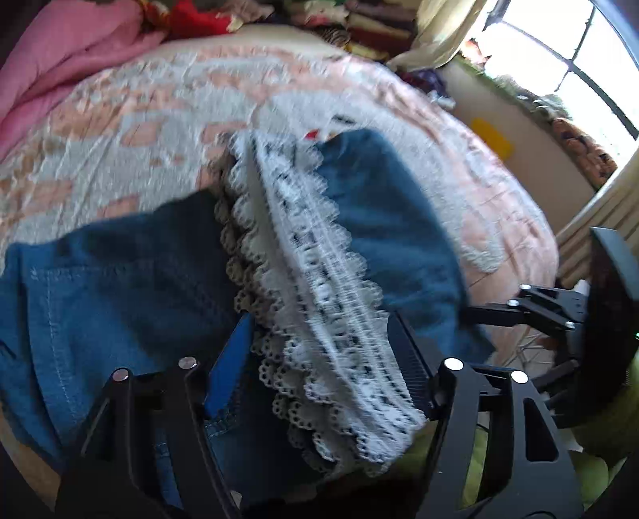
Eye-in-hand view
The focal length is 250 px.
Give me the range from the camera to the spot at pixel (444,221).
about 21.7 centimetres
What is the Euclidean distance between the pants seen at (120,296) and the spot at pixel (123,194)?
about 9.0 centimetres
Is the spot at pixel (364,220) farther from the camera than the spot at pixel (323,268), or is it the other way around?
the spot at pixel (364,220)
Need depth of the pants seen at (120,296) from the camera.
about 10.1 centimetres
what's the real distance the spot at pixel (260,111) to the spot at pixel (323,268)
about 21.4 centimetres
